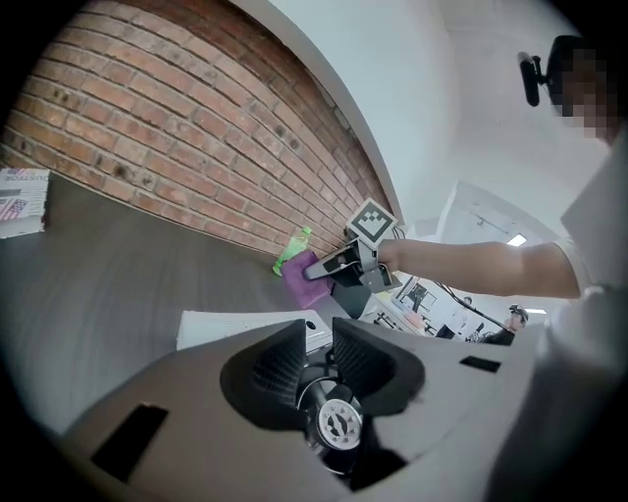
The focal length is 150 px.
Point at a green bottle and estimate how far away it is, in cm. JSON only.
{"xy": [297, 244], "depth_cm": 53.6}
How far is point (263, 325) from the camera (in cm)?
19.9
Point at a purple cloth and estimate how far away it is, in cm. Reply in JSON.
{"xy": [308, 291], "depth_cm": 28.9}
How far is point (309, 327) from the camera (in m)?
0.261
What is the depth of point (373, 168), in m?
0.785
